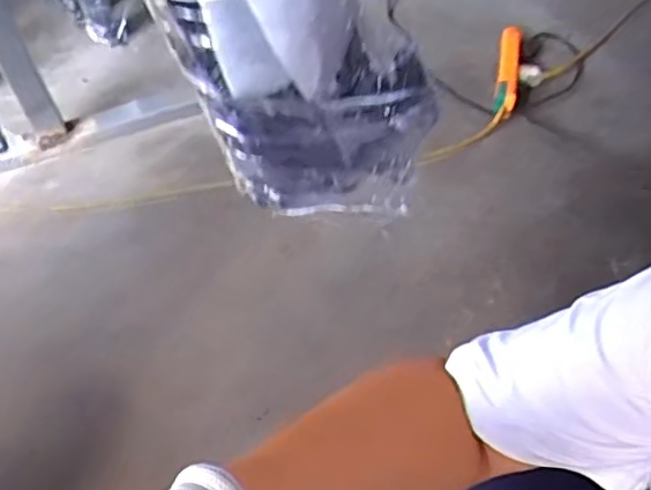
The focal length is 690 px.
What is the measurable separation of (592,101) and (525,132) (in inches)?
5.38

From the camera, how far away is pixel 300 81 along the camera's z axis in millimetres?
211

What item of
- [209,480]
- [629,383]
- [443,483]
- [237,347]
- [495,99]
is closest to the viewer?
[209,480]

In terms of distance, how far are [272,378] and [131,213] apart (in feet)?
1.157

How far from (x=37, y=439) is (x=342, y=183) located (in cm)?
81.6

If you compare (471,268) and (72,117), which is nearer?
(471,268)

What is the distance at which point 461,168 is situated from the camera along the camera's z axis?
1.074 metres

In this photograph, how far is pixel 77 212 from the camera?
1116mm

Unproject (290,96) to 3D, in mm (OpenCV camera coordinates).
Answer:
(-11, -47, 218)

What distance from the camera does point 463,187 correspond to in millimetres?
1050

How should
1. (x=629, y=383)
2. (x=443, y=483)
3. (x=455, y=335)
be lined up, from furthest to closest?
(x=455, y=335) → (x=443, y=483) → (x=629, y=383)

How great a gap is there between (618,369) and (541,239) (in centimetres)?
73.1

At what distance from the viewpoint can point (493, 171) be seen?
42.01 inches

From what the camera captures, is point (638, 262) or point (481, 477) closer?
point (481, 477)

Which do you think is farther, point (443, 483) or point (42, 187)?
point (42, 187)

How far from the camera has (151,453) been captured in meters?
0.952

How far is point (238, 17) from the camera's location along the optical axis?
7.26 inches

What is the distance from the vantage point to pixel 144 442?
3.152 feet

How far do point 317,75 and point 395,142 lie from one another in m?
0.054

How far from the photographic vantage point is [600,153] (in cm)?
108.2

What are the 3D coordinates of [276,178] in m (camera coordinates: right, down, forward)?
(-0.018, -0.024, 0.254)

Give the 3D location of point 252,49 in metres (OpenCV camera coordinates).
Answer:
(-0.021, -0.055, 0.195)

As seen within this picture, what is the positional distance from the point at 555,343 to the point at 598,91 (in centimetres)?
95.4
